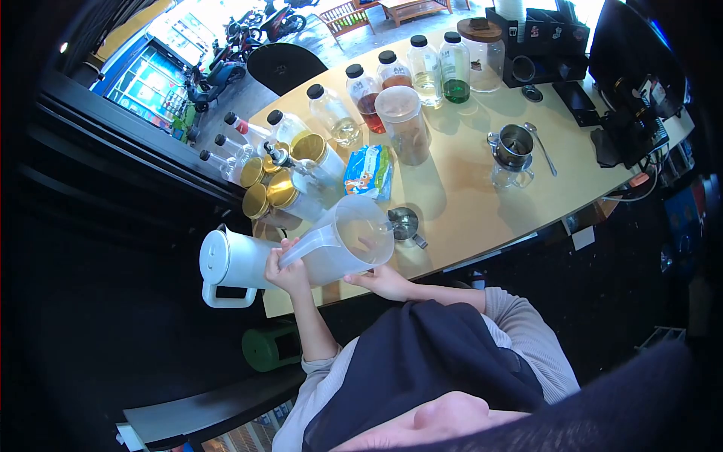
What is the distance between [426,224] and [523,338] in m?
0.346

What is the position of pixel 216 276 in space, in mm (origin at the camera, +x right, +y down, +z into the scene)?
(-334, 96, 433)

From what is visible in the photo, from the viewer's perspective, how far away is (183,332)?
1.092m

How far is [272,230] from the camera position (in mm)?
701

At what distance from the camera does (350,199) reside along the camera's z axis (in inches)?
16.35

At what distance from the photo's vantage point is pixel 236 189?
64.5 cm

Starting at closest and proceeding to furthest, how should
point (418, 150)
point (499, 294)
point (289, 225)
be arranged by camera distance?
point (499, 294) → point (418, 150) → point (289, 225)

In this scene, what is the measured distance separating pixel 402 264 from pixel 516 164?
0.346 m

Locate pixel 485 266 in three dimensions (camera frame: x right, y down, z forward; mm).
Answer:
(744, 210, 1302)

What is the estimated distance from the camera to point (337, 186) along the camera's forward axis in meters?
0.582

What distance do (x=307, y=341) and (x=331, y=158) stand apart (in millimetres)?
409

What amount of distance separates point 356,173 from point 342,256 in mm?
281

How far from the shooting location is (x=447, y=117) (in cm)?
57.6

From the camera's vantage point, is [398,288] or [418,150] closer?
[398,288]

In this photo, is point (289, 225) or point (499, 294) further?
point (289, 225)

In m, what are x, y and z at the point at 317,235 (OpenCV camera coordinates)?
(-0.070, 0.003, 0.327)

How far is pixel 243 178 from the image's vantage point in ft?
1.831

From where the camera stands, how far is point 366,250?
45.5cm

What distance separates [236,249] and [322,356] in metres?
0.294

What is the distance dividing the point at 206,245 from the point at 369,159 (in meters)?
0.455

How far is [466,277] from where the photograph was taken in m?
1.353

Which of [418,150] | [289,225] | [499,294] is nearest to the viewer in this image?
[499,294]
